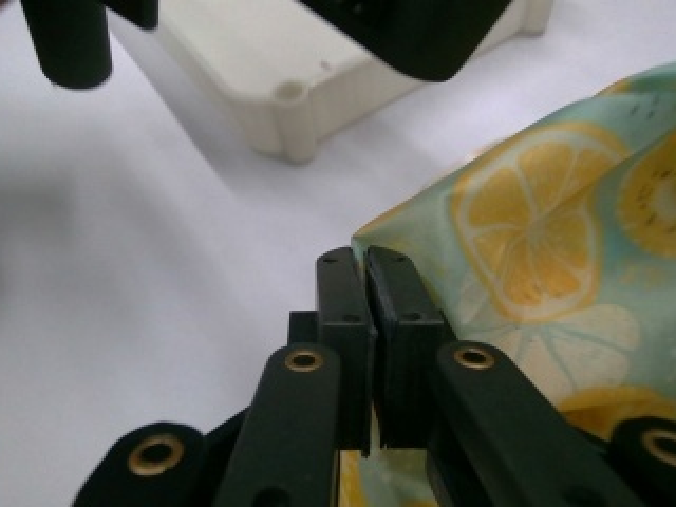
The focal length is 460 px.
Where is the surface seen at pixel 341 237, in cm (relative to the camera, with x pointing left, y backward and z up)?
(-0.1, -19.9, 0.7)

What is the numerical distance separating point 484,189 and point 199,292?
128mm

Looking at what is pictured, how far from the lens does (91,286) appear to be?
0.20 m

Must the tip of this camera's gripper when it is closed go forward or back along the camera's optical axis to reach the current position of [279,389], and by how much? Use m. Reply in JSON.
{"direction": "back", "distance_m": 0.049}

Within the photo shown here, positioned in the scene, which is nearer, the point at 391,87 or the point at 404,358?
the point at 404,358

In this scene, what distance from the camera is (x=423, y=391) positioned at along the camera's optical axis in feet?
0.26

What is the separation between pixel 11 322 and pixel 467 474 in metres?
0.20

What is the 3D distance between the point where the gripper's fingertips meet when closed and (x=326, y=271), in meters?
0.01

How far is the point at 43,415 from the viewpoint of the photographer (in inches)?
6.49

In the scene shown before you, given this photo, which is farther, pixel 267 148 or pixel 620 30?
pixel 620 30

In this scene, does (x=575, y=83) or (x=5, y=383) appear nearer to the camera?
(x=5, y=383)

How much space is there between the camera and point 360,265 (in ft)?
0.39

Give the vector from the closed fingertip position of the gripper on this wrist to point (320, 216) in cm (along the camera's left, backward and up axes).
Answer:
(1.3, -9.5, 2.3)

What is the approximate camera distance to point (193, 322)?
0.18m

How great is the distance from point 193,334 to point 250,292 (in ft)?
0.09

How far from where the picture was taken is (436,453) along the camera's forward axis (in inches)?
2.93

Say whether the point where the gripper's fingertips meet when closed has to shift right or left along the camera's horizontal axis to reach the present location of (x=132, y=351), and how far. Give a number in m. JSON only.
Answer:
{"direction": "left", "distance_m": 0.085}

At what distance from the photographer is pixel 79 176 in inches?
9.41

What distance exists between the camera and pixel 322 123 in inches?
8.76

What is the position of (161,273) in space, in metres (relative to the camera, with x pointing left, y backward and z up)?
(0.077, -0.197, -0.009)

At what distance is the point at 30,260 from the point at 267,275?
11.5cm

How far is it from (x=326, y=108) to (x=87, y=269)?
13.2 cm

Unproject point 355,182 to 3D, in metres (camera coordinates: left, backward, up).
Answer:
(-0.008, -0.217, 0.033)

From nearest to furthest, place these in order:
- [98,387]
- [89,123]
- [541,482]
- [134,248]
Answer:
[541,482] → [98,387] → [134,248] → [89,123]

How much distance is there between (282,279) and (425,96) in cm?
13.3

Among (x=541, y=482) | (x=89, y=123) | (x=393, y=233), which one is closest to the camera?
(x=541, y=482)

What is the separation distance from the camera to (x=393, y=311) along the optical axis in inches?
3.19
